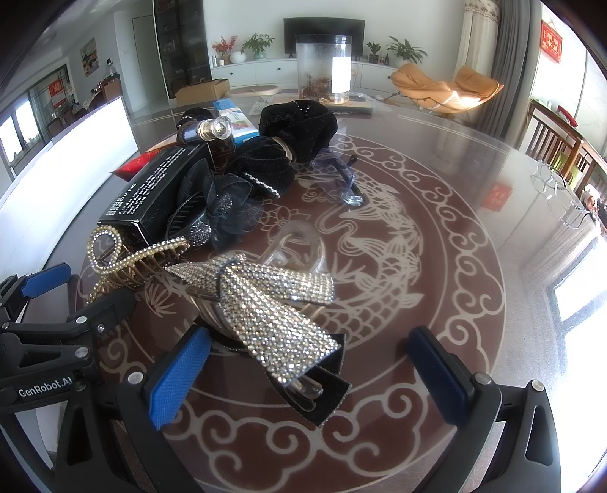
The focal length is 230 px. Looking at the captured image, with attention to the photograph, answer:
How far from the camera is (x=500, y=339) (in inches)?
4.19

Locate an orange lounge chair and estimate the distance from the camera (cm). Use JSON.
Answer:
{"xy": [444, 88], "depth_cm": 107.0}

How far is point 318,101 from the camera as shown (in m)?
0.30

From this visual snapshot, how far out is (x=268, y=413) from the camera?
0.09 metres

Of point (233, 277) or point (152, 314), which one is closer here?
point (233, 277)

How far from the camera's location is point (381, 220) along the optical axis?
0.17 meters

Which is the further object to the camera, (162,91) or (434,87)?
(162,91)

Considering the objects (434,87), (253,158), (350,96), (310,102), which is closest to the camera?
(253,158)

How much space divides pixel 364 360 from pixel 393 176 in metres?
0.17

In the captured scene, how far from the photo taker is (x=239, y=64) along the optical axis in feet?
6.56

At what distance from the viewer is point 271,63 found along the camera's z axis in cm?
194.7

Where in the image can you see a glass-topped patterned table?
(436, 234)

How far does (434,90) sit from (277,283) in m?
1.84

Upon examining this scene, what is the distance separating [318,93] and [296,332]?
0.36m

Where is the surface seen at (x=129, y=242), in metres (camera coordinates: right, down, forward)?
(-0.121, -0.012, 0.125)

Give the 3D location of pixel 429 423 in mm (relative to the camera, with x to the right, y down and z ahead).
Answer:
(62, 82, 84)

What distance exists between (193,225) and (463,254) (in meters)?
0.19

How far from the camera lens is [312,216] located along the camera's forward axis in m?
0.17

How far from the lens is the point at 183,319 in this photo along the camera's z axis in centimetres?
11.9
